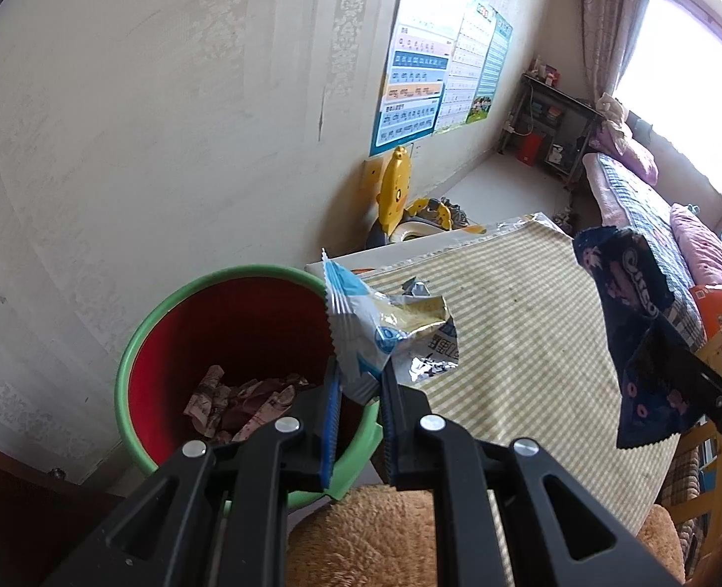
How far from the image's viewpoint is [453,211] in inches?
46.98

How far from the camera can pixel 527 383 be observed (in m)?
0.301

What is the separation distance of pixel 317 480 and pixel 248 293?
0.283m

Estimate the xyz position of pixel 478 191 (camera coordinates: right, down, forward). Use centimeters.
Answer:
(66.4, -57.8, 158.1)

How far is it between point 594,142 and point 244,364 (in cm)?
250.7

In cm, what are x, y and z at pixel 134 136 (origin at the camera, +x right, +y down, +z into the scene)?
(-26.7, -18.3, 24.9)

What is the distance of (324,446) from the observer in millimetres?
75

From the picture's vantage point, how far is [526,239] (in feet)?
1.604

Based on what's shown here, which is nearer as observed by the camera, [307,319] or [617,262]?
[617,262]

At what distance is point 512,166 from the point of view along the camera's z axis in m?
1.989

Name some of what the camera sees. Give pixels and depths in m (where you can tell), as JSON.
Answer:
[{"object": "checked yellow cloth", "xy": [538, 324], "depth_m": 0.361}, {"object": "crumpled white-and-blue snack wrapper", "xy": [379, 324], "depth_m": 0.114}, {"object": "yellow duck potty", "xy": [399, 195], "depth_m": 0.775}, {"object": "wall", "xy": [165, 125], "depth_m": 0.278}, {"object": "brown plush sleeve", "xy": [384, 553]}]

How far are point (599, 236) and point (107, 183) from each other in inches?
17.71

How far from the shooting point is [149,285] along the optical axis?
1.279 feet

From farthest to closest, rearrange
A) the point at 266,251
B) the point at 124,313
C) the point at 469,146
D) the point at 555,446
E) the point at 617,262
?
the point at 469,146
the point at 266,251
the point at 124,313
the point at 555,446
the point at 617,262

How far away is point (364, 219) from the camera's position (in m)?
0.907

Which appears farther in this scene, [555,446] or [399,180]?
[399,180]

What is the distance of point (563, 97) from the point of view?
1.669m

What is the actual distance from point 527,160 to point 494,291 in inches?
93.03
